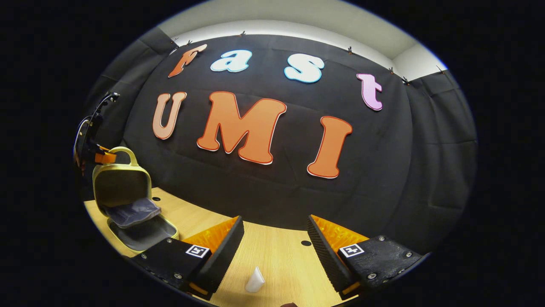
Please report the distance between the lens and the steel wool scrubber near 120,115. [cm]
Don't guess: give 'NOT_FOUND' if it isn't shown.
NOT_FOUND

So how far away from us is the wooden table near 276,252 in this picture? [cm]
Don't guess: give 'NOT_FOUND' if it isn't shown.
44.5

